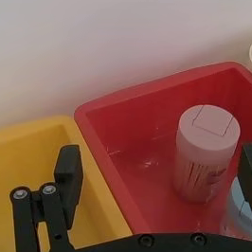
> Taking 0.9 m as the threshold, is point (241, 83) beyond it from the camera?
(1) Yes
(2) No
2
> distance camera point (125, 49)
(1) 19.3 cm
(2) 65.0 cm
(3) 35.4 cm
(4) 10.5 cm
3
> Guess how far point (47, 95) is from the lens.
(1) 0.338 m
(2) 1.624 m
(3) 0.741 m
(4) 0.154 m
1
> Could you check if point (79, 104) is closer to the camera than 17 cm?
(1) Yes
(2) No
2
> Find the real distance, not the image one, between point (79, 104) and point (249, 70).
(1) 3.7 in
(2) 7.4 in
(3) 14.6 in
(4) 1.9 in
2
